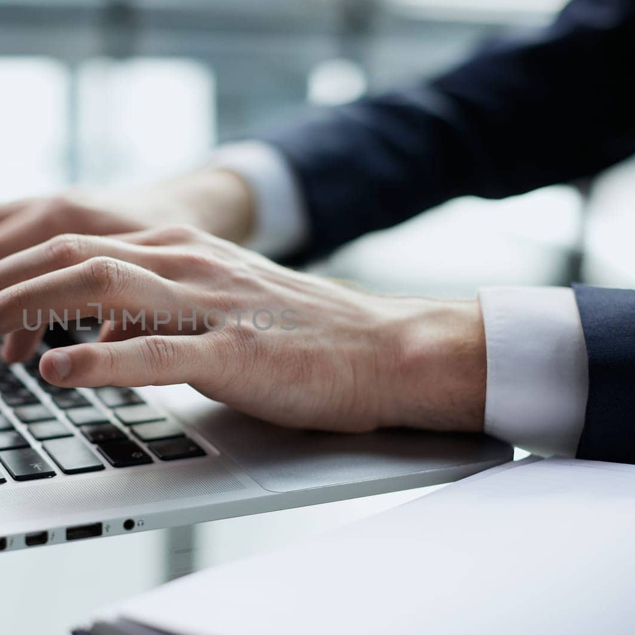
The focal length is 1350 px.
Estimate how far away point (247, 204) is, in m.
0.746
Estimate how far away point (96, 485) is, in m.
0.472
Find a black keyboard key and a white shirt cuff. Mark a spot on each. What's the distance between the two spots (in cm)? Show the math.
Black keyboard key: at (72, 456), depth ≈ 49.2 cm
White shirt cuff: at (535, 369), depth ≈ 51.2 cm
Difference across the image ≈ 17.7 cm
Depth difference = 51.2 - 49.2 = 2.0 cm
Distance = sqrt(difference across the image^2 + depth difference^2) = sqrt(17.7^2 + 2.0^2) = 17.8 cm
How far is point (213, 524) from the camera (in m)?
0.464
